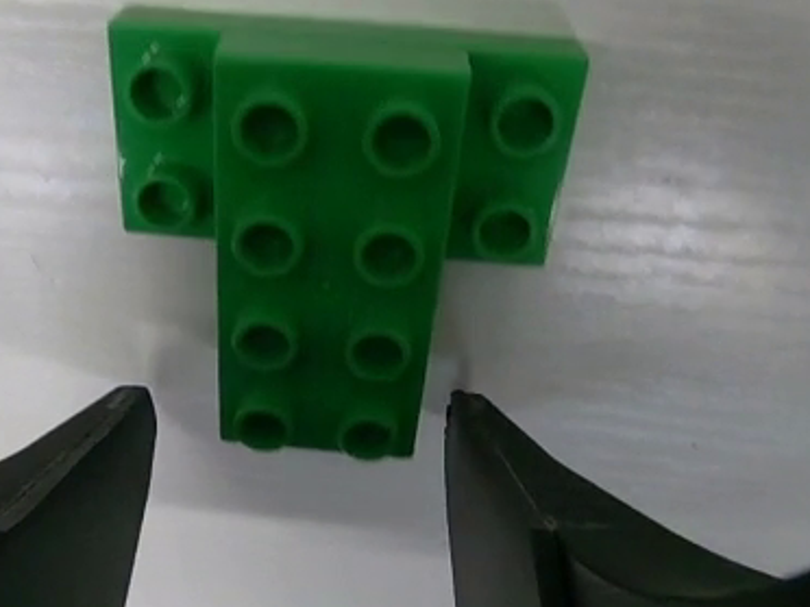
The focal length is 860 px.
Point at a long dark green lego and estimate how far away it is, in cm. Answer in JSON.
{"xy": [349, 155], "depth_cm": 10.8}
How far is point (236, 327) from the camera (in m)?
0.122
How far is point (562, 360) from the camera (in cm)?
14.7
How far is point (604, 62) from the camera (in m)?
0.118
